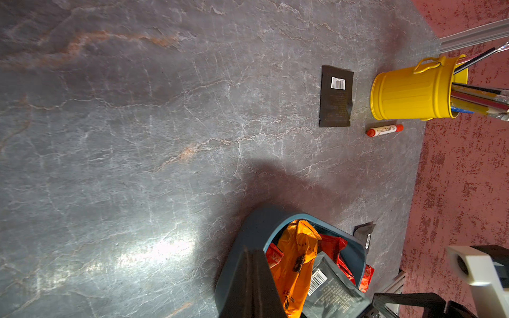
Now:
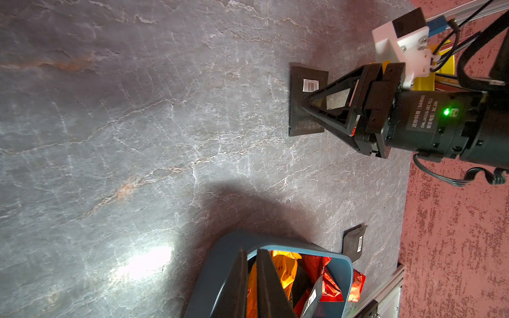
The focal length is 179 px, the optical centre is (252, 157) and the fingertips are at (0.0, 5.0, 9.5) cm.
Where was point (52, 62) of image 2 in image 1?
[149, 36]
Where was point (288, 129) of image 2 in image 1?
[317, 120]
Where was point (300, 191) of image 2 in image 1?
[321, 180]
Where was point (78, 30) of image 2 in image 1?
[170, 13]
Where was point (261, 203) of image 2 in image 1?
[288, 185]
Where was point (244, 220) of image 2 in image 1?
[274, 198]
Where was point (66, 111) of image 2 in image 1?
[153, 79]
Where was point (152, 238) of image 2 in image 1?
[201, 200]
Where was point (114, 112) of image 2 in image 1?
[186, 84]
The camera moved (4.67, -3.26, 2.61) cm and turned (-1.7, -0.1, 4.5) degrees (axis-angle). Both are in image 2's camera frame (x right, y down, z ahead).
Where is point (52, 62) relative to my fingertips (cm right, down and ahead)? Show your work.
Same point in image 1: (149, 36)
Lens distortion: small
Without the rotation = (149, 36) rotated by (1.7, 0.1, -4.5) degrees = (138, 37)
Shift in x = 138 - 52 = 86 px
Pixels from centre = 138 - 252 = -114 px
Depth = (focal length · move right - pixels from centre · move ahead) / shift = (179 · 4.67 - (-114) · 2.61) / 86 = (835.93 - (-297.54)) / 86 = 1133.47 / 86 = 13.2 cm
Right of the camera ≈ -14.8 cm
Down from the camera ≈ -6.7 cm
Offset = (right, down, depth) - fingertips = (-14.8, -6.7, 13.2) - (0.0, 5.0, 9.5) = (-14.8, -11.7, 3.7) cm
Between the fingers? no
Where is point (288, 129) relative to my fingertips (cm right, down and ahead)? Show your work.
Same point in image 1: (317, 120)
Lens distortion: small
Without the rotation = (317, 120) rotated by (1.7, 0.1, -4.5) degrees = (314, 109)
Shift in x = 314 - 288 = 26 px
Pixels from centre = 314 - 252 = 62 px
Depth = (focal length · move right - pixels from centre · move ahead) / shift = (179 · 4.67 - 62 · 2.61) / 26 = (835.93 - 161.82) / 26 = 674.11 / 26 = 25.9 cm
Right of the camera ≈ 5.2 cm
Down from the camera ≈ -3.9 cm
Offset = (right, down, depth) - fingertips = (5.2, -3.9, 25.9) - (0.0, 5.0, 9.5) = (5.2, -8.9, 16.4) cm
Between the fingers? no
